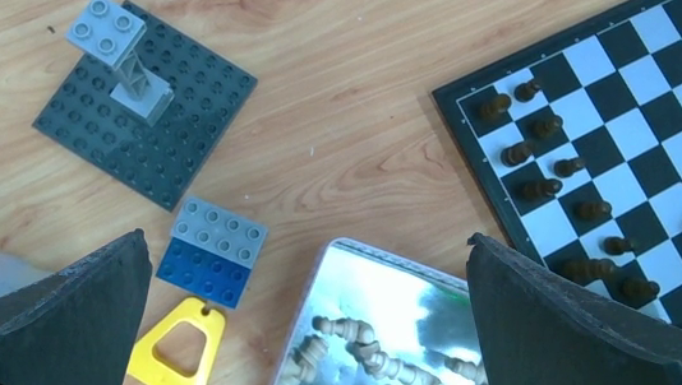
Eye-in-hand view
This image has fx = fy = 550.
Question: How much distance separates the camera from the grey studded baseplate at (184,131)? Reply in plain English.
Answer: The grey studded baseplate at (184,131) has a depth from the camera of 42.9 centimetres.

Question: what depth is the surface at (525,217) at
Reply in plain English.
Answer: The surface at (525,217) has a depth from the camera of 44.7 centimetres.

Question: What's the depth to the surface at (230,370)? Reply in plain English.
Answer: The surface at (230,370) sits 41.6 centimetres from the camera.

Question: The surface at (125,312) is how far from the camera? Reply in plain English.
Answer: The range from the camera to the surface at (125,312) is 12.7 centimetres.

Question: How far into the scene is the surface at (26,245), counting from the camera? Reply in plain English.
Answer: The photo places the surface at (26,245) at a depth of 40.8 centimetres.

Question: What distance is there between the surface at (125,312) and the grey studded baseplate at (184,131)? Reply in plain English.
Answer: The distance of the surface at (125,312) from the grey studded baseplate at (184,131) is about 32.0 centimetres.

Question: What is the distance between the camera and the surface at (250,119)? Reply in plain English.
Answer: The photo places the surface at (250,119) at a depth of 44.8 centimetres.

